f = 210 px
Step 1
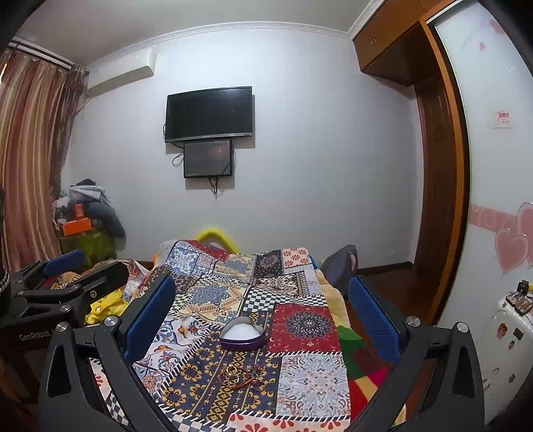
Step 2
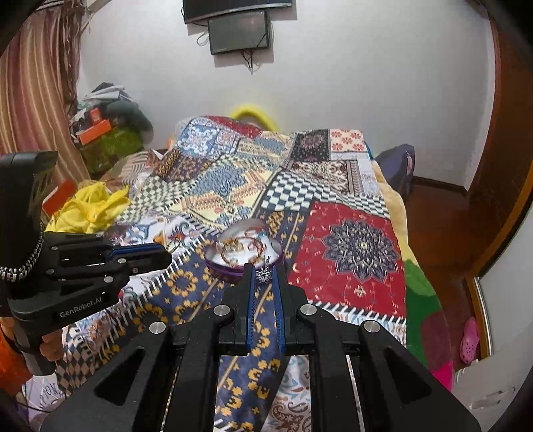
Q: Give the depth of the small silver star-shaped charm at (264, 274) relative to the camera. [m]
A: 0.23 meters.
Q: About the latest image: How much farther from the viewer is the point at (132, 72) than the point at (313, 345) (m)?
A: 1.09 meters.
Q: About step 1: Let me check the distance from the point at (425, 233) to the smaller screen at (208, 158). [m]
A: 2.14 meters.
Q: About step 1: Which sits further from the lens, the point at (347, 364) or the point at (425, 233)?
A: The point at (425, 233).
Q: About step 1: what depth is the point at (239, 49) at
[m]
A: 1.38 meters.
